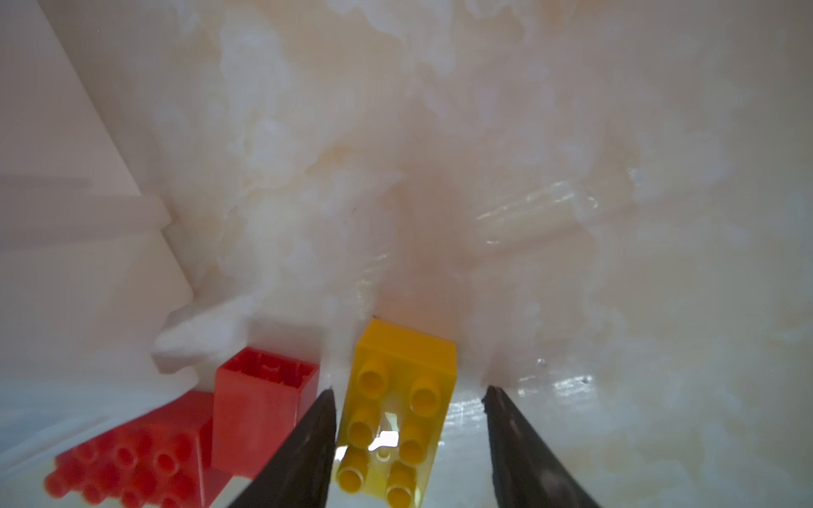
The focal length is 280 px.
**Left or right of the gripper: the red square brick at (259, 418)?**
Left.

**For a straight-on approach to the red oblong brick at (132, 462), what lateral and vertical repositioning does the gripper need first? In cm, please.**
9.8 cm to the left and 2.1 cm down.

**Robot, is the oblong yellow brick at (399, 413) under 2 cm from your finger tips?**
Yep.

